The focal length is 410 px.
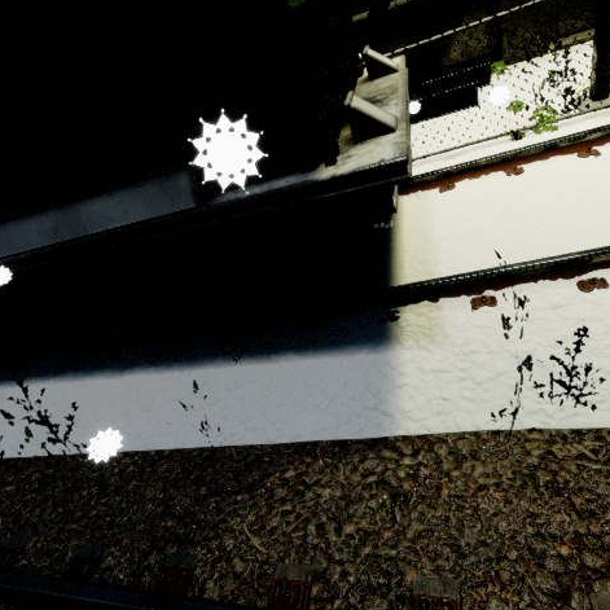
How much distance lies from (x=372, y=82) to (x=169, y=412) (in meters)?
3.53

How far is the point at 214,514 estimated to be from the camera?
264 centimetres

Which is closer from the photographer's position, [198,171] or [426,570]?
[426,570]

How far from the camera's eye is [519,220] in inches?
154

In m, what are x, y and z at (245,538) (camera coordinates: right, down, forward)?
(-0.35, 1.37, 2.44)

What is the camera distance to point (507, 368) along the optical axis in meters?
2.78

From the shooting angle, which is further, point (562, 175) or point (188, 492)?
point (562, 175)

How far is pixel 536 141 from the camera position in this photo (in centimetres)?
505

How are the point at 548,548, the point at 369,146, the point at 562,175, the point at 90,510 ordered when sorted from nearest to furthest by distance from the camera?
the point at 548,548 → the point at 369,146 → the point at 90,510 → the point at 562,175

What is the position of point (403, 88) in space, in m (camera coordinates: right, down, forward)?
(0.79, -1.76, 3.38)

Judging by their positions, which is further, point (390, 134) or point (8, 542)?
point (8, 542)

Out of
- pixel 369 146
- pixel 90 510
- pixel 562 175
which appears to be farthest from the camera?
pixel 562 175

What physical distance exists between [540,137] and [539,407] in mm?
4018

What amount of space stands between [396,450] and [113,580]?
6.25 feet

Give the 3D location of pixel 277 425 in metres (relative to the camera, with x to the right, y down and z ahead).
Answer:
(-0.21, 0.89, 3.08)

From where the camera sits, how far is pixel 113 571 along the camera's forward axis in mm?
2520

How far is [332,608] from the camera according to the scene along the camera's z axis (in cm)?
202

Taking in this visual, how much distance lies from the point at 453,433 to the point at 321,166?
1.89 m

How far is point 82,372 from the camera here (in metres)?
4.26

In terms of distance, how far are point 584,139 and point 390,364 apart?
3.50 m

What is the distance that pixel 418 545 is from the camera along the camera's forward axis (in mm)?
2129

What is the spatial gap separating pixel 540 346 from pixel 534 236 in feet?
4.28

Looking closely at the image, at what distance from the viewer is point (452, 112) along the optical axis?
7.28 metres
